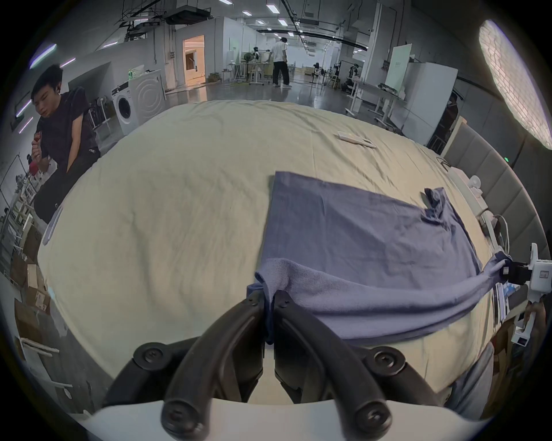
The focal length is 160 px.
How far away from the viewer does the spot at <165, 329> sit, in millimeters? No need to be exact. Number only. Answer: 146
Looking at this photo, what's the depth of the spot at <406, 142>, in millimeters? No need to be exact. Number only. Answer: 668
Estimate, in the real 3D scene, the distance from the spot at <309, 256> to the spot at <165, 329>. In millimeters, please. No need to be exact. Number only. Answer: 224
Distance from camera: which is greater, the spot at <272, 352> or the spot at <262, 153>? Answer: spot at <262, 153>
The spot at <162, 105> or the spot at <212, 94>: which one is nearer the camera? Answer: spot at <162, 105>
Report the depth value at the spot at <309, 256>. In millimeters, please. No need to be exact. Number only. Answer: 229
